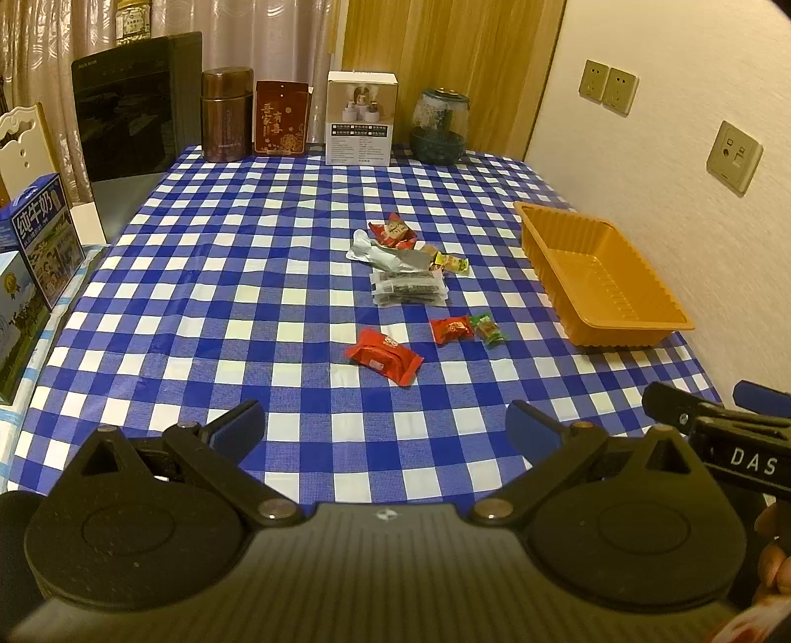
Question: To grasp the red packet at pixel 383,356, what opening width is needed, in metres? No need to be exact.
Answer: Maybe 0.03 metres.

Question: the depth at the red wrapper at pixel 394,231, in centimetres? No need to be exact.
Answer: It's about 49 centimetres away.

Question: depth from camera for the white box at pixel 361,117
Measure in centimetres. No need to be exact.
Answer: It's roughly 64 centimetres from the lens.

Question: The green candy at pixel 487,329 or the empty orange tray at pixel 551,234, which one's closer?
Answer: The green candy is nearer the lens.

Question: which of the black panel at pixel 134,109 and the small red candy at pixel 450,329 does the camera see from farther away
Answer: The black panel is further.

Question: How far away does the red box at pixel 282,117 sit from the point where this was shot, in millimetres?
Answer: Somewhere near 644 millimetres.

